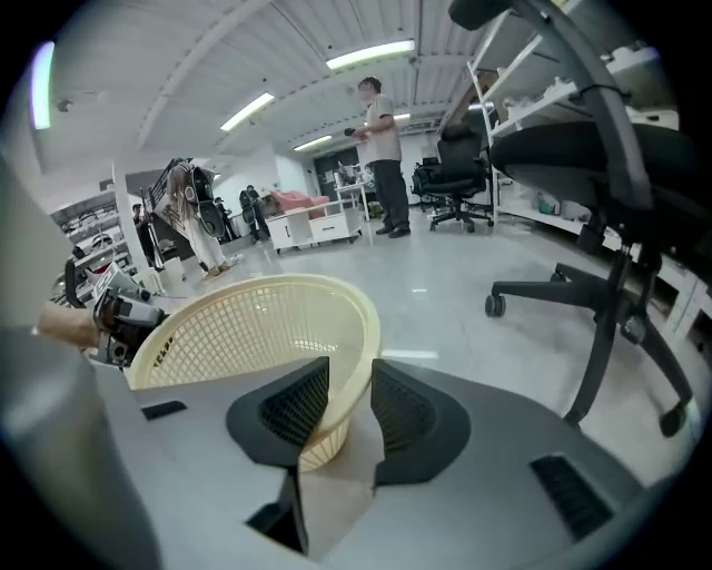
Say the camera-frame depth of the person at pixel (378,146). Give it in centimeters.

126.4 cm

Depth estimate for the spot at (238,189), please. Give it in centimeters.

459.5 cm

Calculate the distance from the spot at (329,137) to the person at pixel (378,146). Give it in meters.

4.087 m

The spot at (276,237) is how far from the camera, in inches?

72.3 in

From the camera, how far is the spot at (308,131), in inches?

159.5 in

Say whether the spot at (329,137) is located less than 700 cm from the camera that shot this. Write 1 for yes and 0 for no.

1

